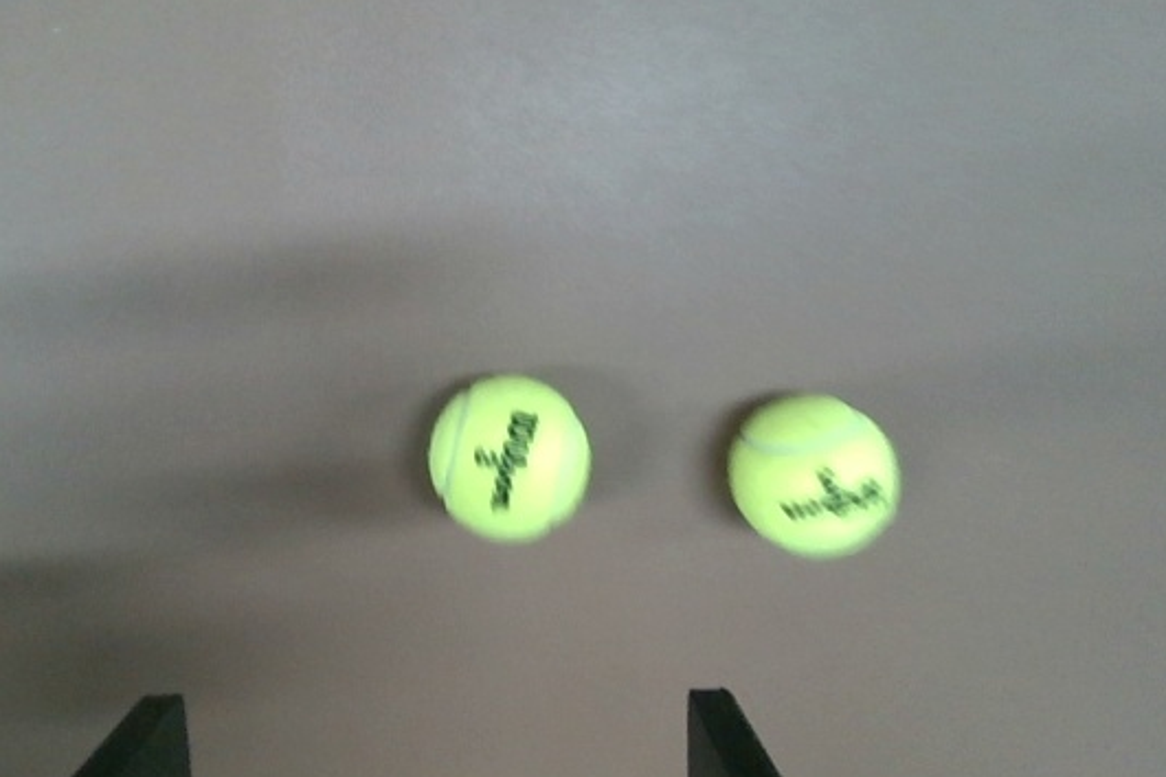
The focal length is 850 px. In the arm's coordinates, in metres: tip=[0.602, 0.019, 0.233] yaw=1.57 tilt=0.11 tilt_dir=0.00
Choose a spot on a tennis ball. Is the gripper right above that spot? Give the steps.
Tennis ball: at (512, 457)
Going straight down, the gripper lands at: (462, 449)
Error right in the picture: about 0.020 m
Error up in the picture: about -0.002 m
Picture right, in the arm's axes = (cos(yaw), sin(yaw)) = (cos(1.57), sin(1.57)) = (0.001, 1.000)
Picture up, in the arm's axes = (-sin(yaw), cos(yaw)) = (-1.000, 0.001)
Move = error right * picture right + error up * picture up = 0.020 * (0.001, 1.000) + (-0.002) * (-1.000, 0.001) = (0.002, 0.020) m
Target = tip + move = (0.602, 0.019) + (0.002, 0.020) = (0.604, 0.039) m
Distance to move = sqrt(0.002^2 + 0.020^2) = 0.02010 m
Lined up (within 0.02 m)? 0.02010 >= 0.02, so no
